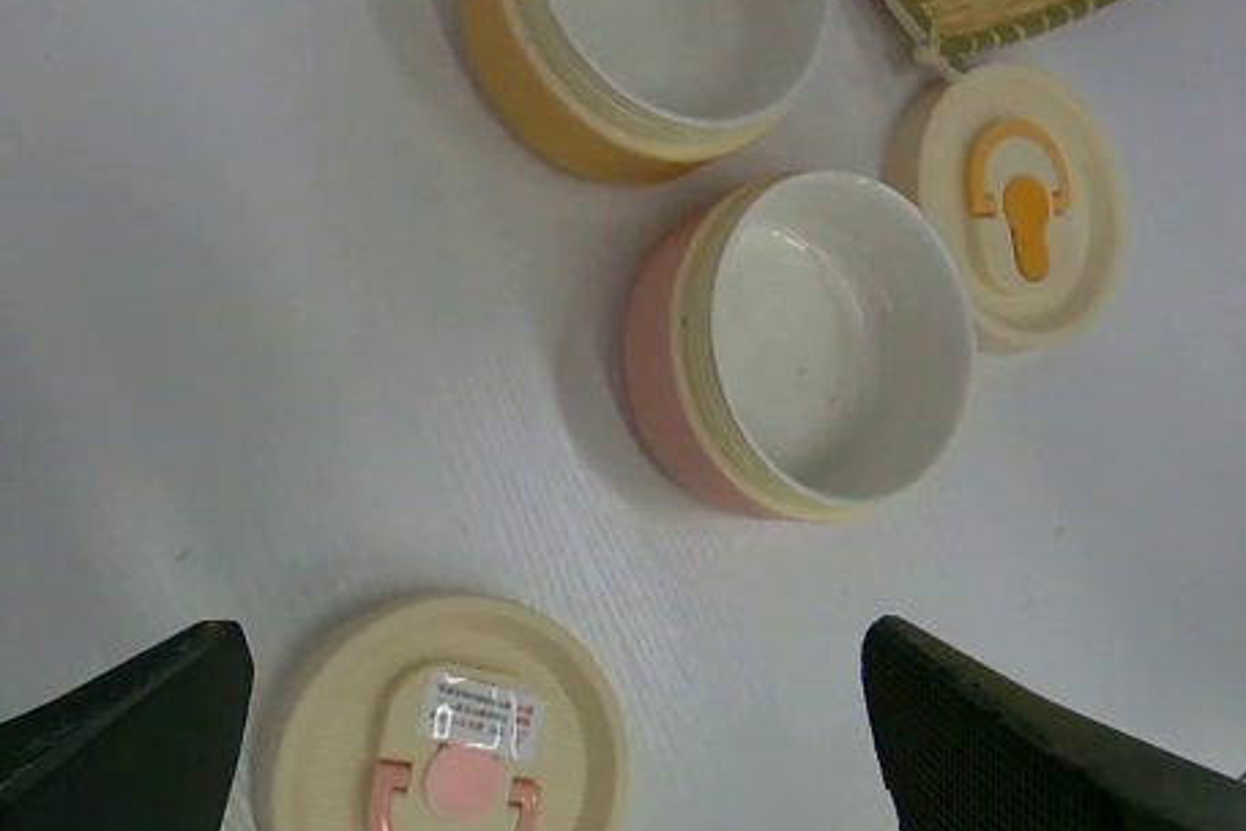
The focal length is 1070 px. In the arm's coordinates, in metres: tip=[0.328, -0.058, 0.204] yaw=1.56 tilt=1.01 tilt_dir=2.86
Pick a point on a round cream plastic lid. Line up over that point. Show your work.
Round cream plastic lid: at (444, 780)
Spot straight below the gripper: (306, 622)
Error right in the image: about 0.039 m
Error up in the image: about -0.048 m
Image right, in the arm's axes = (cos(yaw), sin(yaw)) = (cos(1.56), sin(1.56)) = (0.011, 1.000)
Image up, in the arm's axes = (-sin(yaw), cos(yaw)) = (-1.000, 0.011)
Move = error right * image right + error up * image up = 0.039 * (0.011, 1.000) + (-0.048) * (-1.000, 0.011) = (0.048, 0.038) m
Goal = tip + move = (0.328, -0.058) + (0.048, 0.038) = (0.376, -0.020) m
Length of the move = sqrt(0.048^2 + 0.038^2) = 0.061 m
Already lined up (within 0.02 m)? 0.061 >= 0.02, so no
